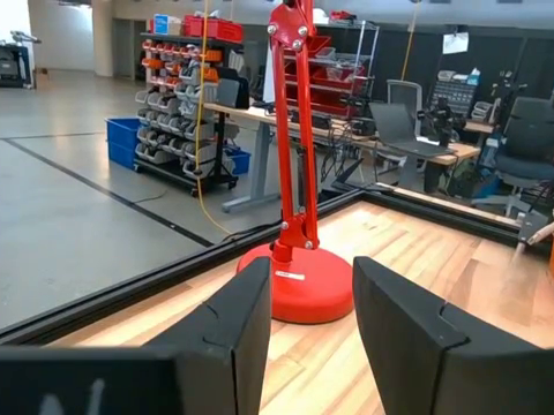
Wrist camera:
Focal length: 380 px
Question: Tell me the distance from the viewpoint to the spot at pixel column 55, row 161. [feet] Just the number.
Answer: 12.1

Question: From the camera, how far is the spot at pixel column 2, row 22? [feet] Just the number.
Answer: 18.2

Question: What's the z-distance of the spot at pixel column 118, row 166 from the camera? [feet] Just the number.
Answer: 12.6

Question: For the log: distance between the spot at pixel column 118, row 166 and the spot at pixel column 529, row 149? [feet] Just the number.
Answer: 12.1

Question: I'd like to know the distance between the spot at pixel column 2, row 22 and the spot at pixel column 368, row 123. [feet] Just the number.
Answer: 20.1

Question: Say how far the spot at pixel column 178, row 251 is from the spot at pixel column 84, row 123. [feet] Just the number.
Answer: 11.9

